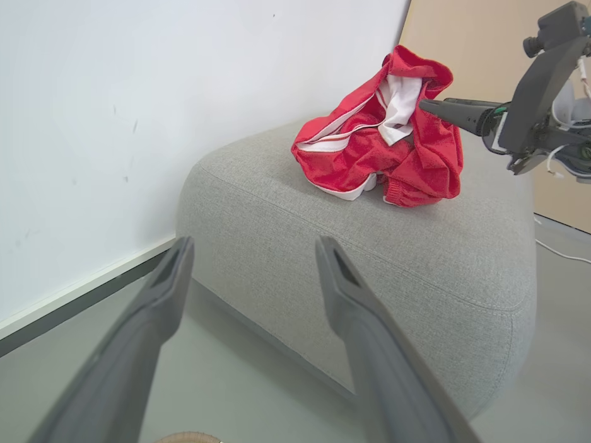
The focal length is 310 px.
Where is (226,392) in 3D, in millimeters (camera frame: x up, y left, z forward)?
(-299, 119, 502)

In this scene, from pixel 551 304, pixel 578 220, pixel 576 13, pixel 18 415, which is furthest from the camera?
pixel 578 220

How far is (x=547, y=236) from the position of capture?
1.239 m

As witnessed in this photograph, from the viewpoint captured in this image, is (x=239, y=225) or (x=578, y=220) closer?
(x=239, y=225)

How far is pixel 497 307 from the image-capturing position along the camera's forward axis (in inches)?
14.30

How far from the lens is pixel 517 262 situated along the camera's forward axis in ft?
1.352

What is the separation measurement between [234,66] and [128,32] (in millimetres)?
261

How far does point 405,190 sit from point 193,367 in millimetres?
462

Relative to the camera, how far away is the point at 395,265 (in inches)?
15.15

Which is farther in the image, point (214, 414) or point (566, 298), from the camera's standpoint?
point (566, 298)

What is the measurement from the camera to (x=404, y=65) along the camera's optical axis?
40.5cm

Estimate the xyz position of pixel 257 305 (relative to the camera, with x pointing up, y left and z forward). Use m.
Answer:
(-0.137, 0.061, 0.483)

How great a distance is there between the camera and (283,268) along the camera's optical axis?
433 mm

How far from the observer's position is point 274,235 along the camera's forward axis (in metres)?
0.433

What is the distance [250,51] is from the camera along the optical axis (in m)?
0.690

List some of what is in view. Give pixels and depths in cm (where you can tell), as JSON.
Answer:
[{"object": "clothing", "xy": [385, 160], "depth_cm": 41.4}, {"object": "seat", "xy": [385, 266], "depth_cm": 38.7}, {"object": "thin cable", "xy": [579, 259]}, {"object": "tan wall", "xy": [480, 33], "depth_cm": 111.2}]

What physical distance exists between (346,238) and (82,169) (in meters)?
0.433

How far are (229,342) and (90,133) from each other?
0.453m
